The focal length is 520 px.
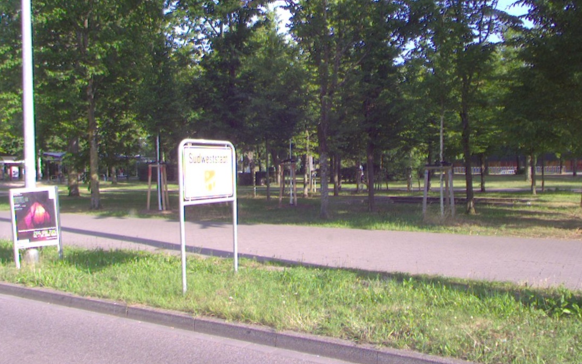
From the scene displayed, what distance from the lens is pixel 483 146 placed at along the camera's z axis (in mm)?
24856

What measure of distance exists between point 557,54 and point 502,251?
3.73 metres

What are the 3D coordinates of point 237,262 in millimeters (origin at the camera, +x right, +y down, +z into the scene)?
(-705, 1010, 6864)

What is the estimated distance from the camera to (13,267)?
8073 mm

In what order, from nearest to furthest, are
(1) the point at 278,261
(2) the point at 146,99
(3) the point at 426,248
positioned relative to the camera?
(1) the point at 278,261 → (3) the point at 426,248 → (2) the point at 146,99

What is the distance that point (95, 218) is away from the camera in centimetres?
1434

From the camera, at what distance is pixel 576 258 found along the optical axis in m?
7.38

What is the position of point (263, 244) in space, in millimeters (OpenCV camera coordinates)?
(-491, 1073, 9406)

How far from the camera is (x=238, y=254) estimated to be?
27.9ft

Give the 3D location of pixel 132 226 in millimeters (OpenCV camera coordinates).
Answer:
(-3718, 1010, 12356)

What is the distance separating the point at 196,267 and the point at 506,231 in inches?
247

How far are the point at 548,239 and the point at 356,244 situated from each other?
344 centimetres

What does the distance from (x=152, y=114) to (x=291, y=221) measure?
6374mm

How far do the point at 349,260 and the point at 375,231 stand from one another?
109 inches

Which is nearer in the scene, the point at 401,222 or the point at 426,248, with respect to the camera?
the point at 426,248

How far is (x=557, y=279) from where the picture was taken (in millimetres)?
5766

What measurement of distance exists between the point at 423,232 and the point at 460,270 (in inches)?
130

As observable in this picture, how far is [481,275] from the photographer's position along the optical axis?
6.56 meters

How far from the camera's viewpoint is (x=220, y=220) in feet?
43.4

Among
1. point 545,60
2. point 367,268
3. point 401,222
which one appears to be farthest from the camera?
point 401,222

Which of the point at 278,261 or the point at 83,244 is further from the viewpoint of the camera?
the point at 83,244

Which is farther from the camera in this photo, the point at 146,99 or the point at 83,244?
the point at 146,99

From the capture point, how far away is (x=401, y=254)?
801cm
